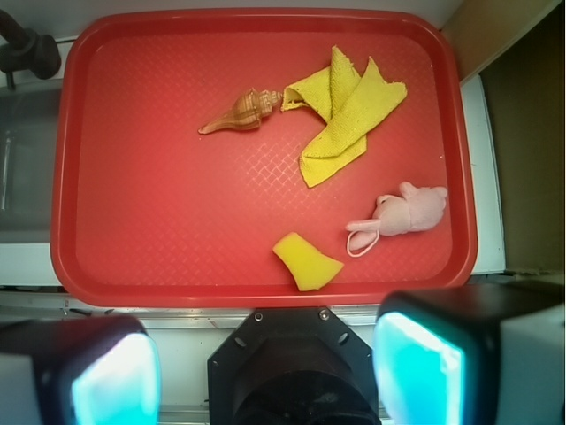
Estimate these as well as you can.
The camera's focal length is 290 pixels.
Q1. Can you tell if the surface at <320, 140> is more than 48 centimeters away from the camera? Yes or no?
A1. No

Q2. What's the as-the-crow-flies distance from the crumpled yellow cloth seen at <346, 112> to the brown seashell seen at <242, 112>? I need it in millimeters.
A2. 98 millimeters

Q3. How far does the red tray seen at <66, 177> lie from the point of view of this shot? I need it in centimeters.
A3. 26.4 centimeters

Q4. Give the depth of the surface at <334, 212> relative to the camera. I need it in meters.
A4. 0.283 meters

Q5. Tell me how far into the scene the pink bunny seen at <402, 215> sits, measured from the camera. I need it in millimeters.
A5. 266 millimeters

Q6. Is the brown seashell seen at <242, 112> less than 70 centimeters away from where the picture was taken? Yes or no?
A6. Yes

